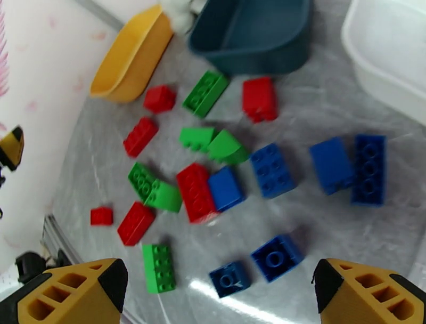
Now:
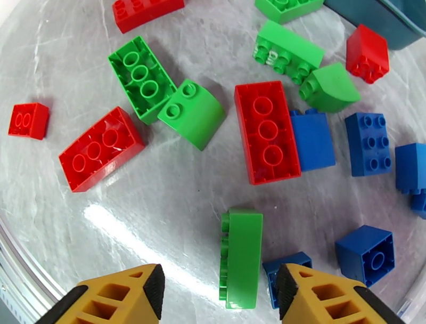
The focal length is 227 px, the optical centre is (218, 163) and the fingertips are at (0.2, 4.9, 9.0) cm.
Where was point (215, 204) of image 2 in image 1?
[189, 239]
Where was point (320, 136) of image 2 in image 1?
[226, 183]
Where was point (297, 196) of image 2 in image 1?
[231, 224]
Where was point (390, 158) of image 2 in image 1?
[283, 174]
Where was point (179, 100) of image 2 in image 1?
[154, 191]
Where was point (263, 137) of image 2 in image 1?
[192, 196]
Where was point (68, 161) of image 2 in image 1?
[121, 232]
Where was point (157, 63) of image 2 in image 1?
[146, 173]
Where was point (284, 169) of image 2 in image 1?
[205, 211]
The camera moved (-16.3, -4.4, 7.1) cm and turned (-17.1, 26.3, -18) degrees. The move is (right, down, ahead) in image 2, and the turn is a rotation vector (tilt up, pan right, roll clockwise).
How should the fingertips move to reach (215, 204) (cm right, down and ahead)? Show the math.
Match in image 1: (189, 239)
Lens distortion: small
With the camera's turn undone = (189, 239) rotated by (17.1, -26.3, 18) degrees = (57, 144)
Disparity in x = 57 - 215 = -158 px
Pixels from centre = 57 - 218 = -161 px
Depth = (focal length * move right - pixels from centre * move ahead) / disparity = (227 * (-16.3) - (-161) * 7.1) / (-158) = (-3700.1 - (-1143.1)) / (-158) = -2557 / (-158) = 16.2 cm
Right of the camera = (x - centre x) * depth / focal length = (215 - 218) * 16.2 / 227 = -0.2 cm
Down from the camera = (y - centre y) * depth / focal length = (204 - 163) * 16.2 / 227 = 2.9 cm
From the fingertips = (right, down, depth) - fingertips = (-0.2, 2.9, 16.2) - (0.2, 4.9, 9.0) = (-0.4, -2.0, 7.2) cm
Between the fingers? no
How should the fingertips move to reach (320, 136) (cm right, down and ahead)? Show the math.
Match in image 1: (226, 183)
Lens distortion: small
With the camera's turn undone = (226, 183) rotated by (17.1, -26.3, 18) degrees = (120, 97)
Disparity in x = 120 - 320 = -200 px
Pixels from centre = 120 - 218 = -98 px
Depth = (focal length * move right - pixels from centre * move ahead) / disparity = (227 * (-16.3) - (-98) * 7.1) / (-200) = (-3700.1 - (-695.8)) / (-200) = -3004.3 / (-200) = 15.0 cm
Right of the camera ~ 7.4 cm
Down from the camera ~ -1.9 cm
From the fingertips = (right, down, depth) - fingertips = (7.4, -1.9, 15.0) - (0.2, 4.9, 9.0) = (7.2, -6.8, 6.0) cm
Between the fingers? no
